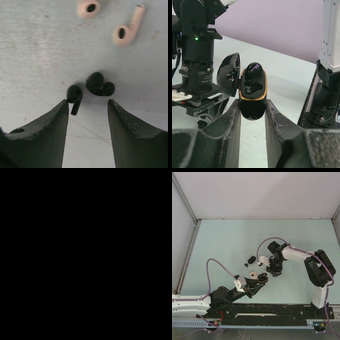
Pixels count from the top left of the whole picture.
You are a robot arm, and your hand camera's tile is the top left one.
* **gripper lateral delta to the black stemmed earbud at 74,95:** left 1.2cm
